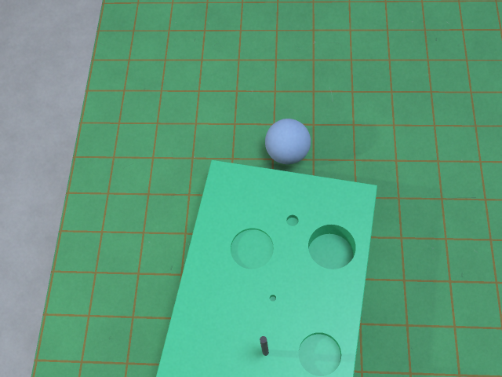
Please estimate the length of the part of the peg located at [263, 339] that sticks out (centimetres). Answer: 5
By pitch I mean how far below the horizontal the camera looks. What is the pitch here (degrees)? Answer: 65
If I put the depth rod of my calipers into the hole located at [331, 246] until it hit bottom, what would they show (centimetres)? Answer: 2
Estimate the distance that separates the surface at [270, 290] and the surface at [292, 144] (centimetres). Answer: 13
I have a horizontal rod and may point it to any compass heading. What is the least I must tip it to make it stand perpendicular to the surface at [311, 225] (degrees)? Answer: 90
